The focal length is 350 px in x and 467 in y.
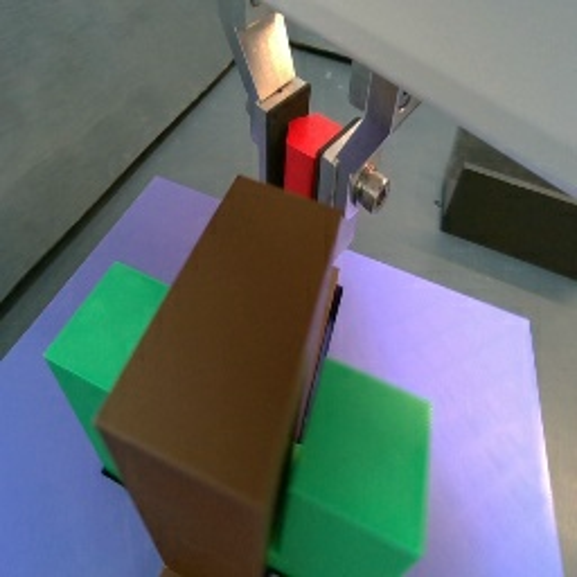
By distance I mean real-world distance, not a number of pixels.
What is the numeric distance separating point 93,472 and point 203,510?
3.58 inches

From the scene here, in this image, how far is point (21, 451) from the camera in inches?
5.24

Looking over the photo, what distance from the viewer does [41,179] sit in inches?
10.08

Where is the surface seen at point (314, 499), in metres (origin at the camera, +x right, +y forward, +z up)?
(0.007, 0.080, -0.035)

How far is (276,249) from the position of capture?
8.3 centimetres

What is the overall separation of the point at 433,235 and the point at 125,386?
29.6cm

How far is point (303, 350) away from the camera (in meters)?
0.070

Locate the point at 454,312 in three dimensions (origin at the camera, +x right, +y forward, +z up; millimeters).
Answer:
(91, 186, -8)

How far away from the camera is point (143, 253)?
0.193m

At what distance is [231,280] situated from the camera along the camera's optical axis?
0.254 ft

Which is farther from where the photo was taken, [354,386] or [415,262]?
[415,262]

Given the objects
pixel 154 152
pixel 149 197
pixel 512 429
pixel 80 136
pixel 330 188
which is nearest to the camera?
pixel 330 188

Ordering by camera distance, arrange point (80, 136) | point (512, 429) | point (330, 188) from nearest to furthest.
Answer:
point (330, 188), point (512, 429), point (80, 136)

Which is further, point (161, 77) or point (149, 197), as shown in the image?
point (161, 77)

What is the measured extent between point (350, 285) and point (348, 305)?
1.2cm

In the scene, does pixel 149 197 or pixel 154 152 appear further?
pixel 154 152

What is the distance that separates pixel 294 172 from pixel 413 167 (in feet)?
0.893

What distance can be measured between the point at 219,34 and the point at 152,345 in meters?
0.450

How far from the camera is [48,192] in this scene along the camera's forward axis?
25.8 cm

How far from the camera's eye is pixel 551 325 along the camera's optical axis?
0.854 ft

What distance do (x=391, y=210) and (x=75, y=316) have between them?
0.909 feet

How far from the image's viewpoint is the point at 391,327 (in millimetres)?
178

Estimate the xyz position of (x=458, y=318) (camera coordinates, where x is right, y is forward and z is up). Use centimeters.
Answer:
(9.3, 18.4, -1.1)
